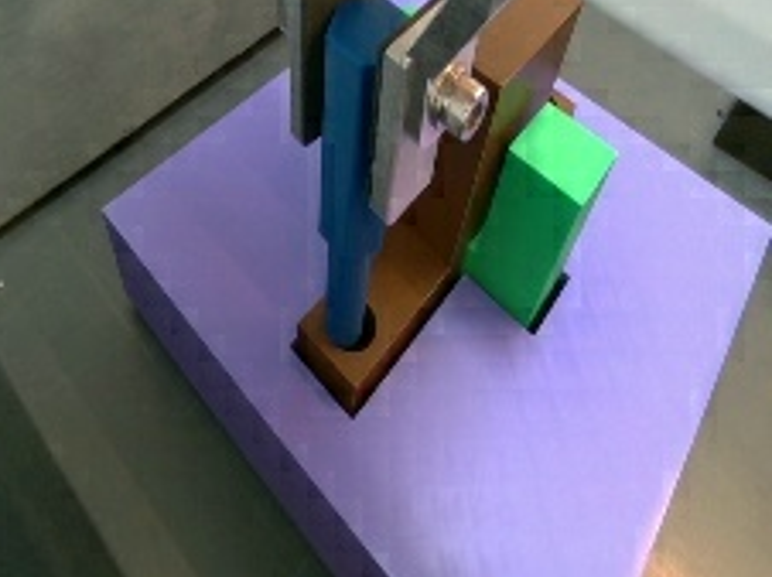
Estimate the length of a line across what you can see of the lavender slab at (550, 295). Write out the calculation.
Actual span ≈ 23.9 cm
Edge pixels: (282, 498), (699, 183)
Apparent span = √((699 − 282)² + (498 − 183)²) = 523 px
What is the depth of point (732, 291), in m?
0.24
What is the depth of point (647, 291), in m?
0.24
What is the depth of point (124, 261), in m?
0.25
